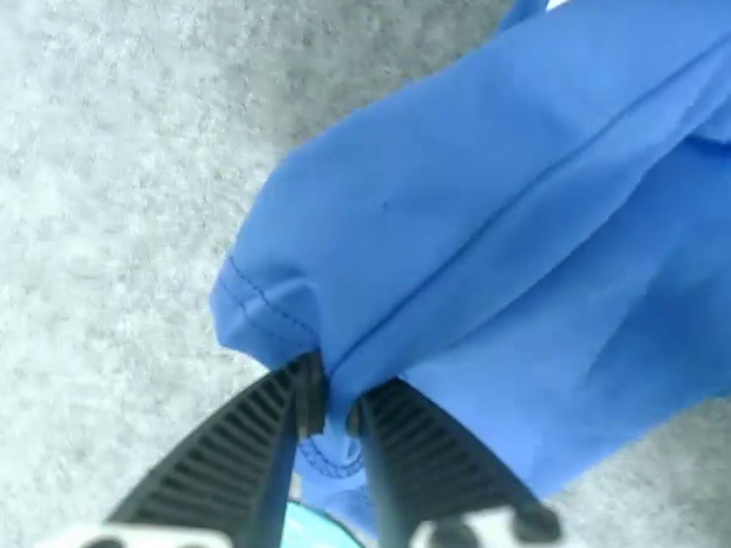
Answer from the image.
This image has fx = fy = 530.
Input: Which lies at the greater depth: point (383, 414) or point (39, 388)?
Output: point (39, 388)
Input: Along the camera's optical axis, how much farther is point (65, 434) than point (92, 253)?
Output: 3.3 cm
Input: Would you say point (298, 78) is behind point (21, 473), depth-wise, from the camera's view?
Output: no
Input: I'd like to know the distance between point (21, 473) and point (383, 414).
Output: 24.0 cm
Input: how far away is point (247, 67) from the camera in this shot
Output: 18.9 cm
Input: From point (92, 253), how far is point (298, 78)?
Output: 11.1 cm
